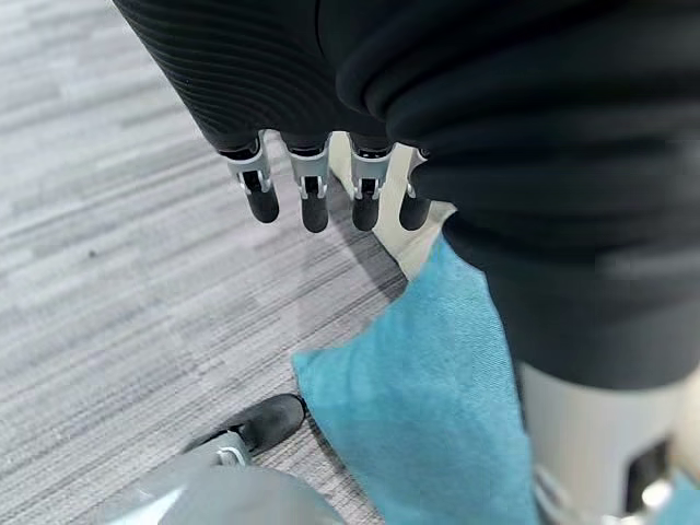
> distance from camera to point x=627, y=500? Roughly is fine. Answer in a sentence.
It's 6 cm away.
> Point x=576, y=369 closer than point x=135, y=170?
Yes.
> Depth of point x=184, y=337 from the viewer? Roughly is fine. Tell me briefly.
Around 58 cm.
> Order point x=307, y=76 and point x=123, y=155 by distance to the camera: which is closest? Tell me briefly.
Point x=307, y=76.
